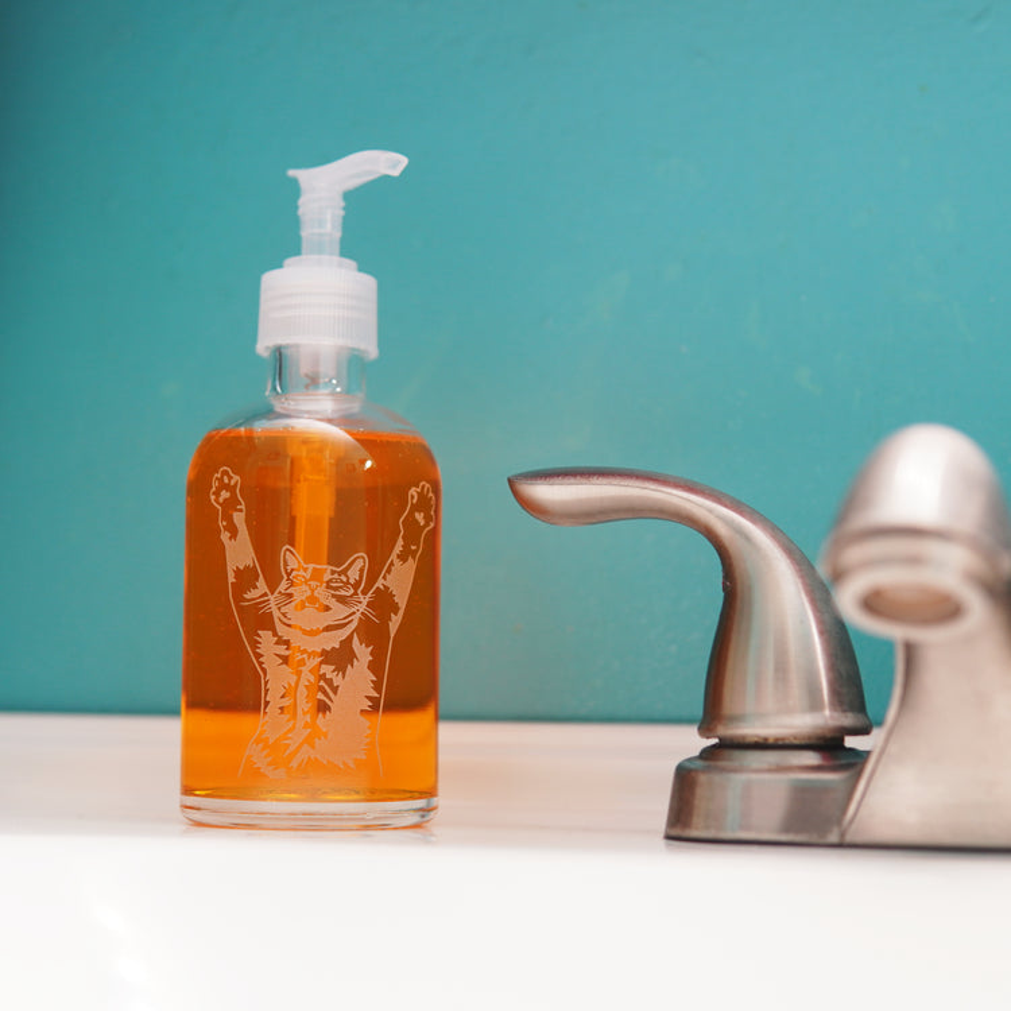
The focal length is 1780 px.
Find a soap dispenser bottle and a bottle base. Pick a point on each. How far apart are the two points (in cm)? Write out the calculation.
Soap dispenser bottle: pixel (316, 566), depth ≈ 49.4 cm
Bottle base: pixel (306, 813), depth ≈ 47.7 cm
Offset across the image ≈ 6.6 cm
Depth offset = 49.4 - 47.7 = 1.7 cm
Distance = sqrt(offset across the image^2 + depth offset^2) = sqrt(6.6^2 + 1.7^2) = 6.8 cm
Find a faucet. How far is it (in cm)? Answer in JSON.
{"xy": [750, 663], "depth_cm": 46.3}
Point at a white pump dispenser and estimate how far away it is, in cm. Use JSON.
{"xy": [321, 267], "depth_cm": 50.7}
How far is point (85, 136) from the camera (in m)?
0.636
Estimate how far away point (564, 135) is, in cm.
61.2
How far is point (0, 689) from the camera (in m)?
0.623
